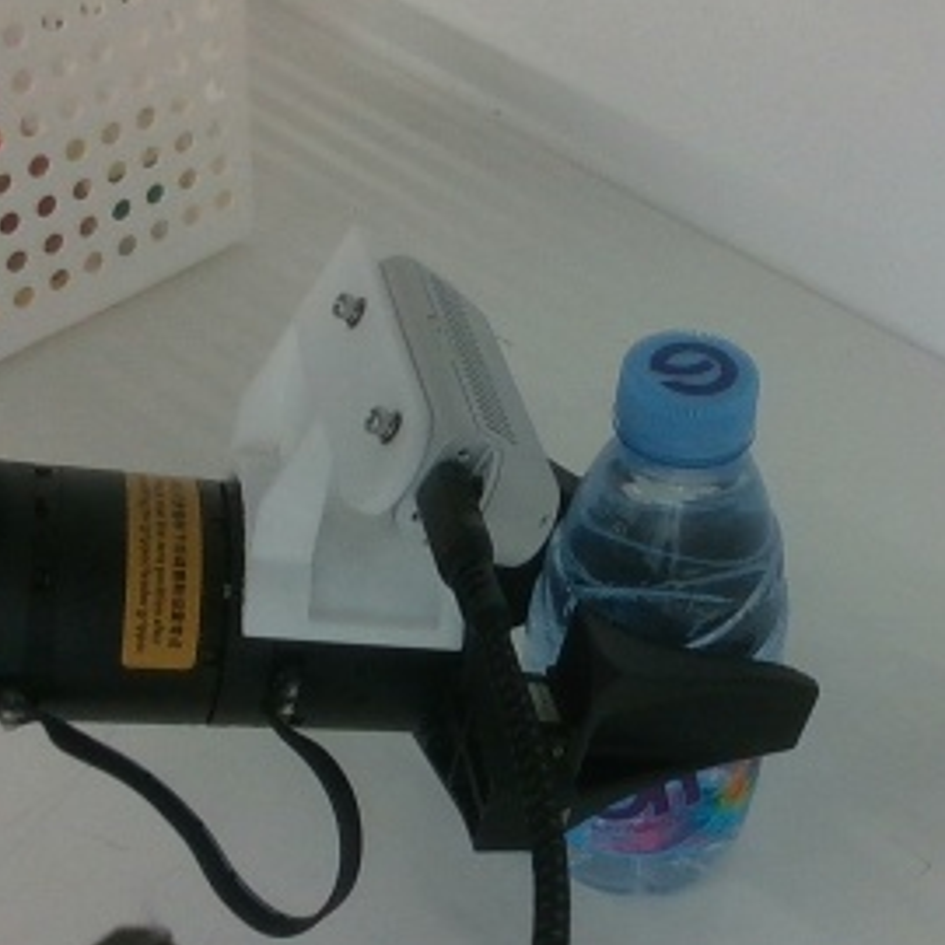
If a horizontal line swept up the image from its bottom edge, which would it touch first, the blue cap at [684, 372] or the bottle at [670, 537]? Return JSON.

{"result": "the bottle"}

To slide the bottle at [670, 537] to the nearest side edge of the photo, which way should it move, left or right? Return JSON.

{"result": "right"}

